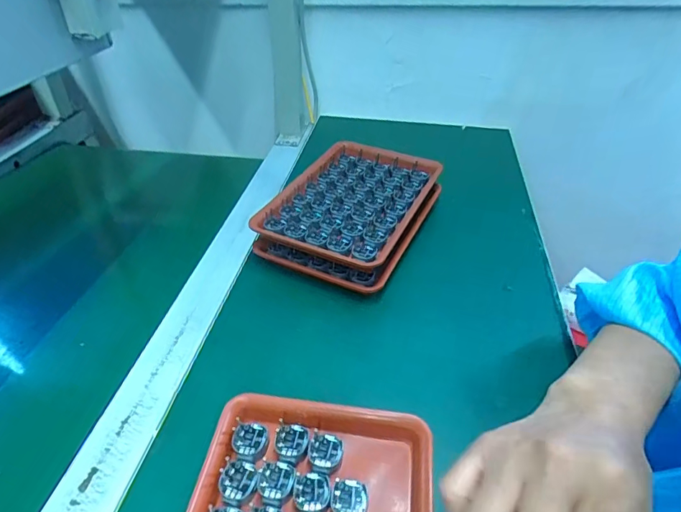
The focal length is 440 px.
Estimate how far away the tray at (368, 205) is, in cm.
52.7
